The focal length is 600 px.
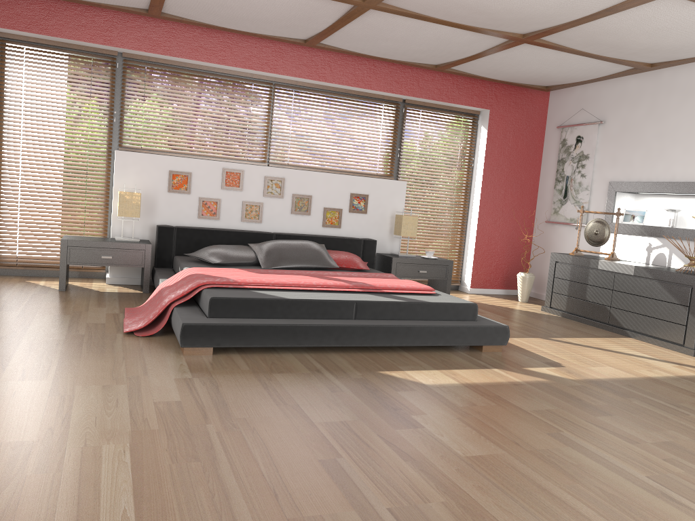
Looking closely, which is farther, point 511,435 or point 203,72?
point 203,72

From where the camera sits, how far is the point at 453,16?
443 cm

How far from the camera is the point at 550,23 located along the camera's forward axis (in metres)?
4.42

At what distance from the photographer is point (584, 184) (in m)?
6.45

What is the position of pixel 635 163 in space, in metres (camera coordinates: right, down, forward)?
(2.80, -0.94, 5.85)

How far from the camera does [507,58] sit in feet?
18.0

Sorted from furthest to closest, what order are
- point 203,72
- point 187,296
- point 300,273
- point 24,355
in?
point 203,72 → point 300,273 → point 187,296 → point 24,355

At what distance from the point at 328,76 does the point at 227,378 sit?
3.93 metres

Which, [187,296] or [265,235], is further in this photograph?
[265,235]

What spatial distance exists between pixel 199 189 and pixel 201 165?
0.75ft

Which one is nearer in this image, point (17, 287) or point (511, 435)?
point (511, 435)

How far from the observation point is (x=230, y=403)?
2659 mm

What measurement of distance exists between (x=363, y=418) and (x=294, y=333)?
103 cm

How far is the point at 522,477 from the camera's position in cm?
217

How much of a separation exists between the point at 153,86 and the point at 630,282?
4.67 meters

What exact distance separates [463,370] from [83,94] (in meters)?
4.18

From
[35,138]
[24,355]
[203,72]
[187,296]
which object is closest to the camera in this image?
[24,355]

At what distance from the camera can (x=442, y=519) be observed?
1.82m

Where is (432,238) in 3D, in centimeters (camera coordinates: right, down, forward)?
(98, -25, 693)

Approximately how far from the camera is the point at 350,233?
6239mm

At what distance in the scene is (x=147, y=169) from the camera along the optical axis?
5.44 meters

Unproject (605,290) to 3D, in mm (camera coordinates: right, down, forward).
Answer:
(2319, 271, 5404)

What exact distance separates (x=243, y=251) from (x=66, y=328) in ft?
5.79
